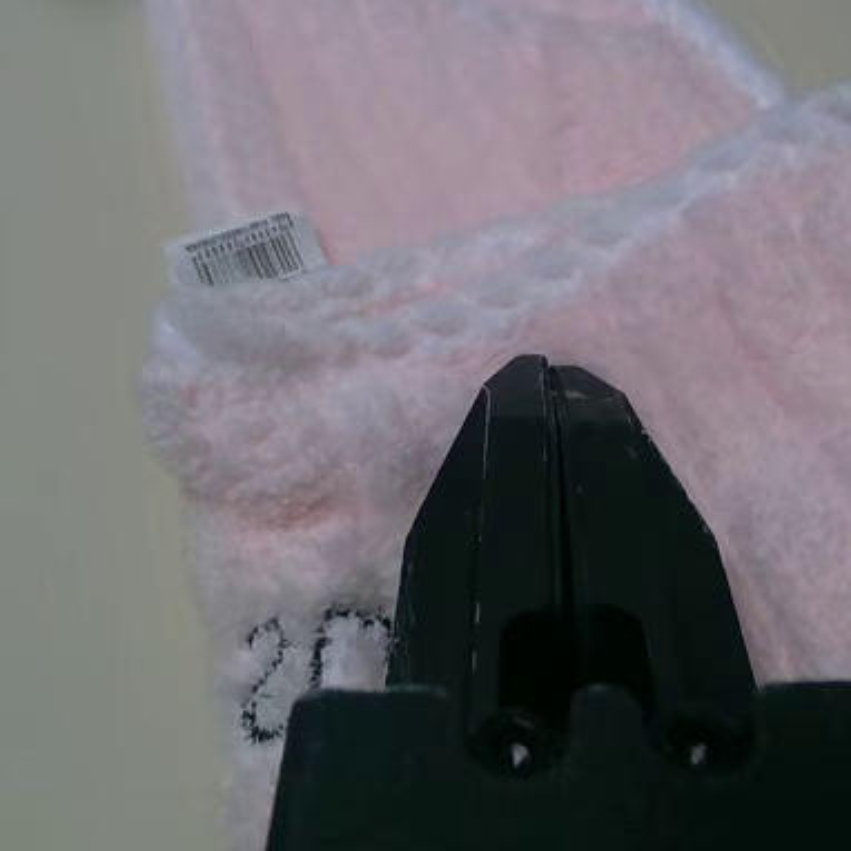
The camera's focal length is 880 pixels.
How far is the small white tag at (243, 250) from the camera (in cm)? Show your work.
Real span ≈ 1.2 cm
Opposite edges: (238, 222), (249, 279)
Span in pixels = √((249 - 238)² + (279 - 222)²) = 58 px
Distance = focal length × real span / span in pixels = 880 × 1.2 / 58 = 18.2 cm
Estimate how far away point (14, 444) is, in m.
0.143
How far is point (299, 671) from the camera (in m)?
0.130
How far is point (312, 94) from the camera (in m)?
0.184
